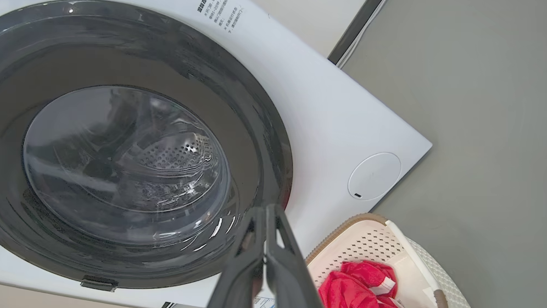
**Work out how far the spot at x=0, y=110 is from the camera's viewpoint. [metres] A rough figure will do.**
0.32 m.

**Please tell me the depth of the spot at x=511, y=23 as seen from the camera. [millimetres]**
542 mm.

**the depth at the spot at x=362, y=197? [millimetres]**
592 mm.

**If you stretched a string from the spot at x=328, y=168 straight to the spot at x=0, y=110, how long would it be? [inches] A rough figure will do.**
20 in.

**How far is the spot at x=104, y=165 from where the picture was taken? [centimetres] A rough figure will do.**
45 cm.

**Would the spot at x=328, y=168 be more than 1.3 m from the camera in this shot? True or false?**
False.

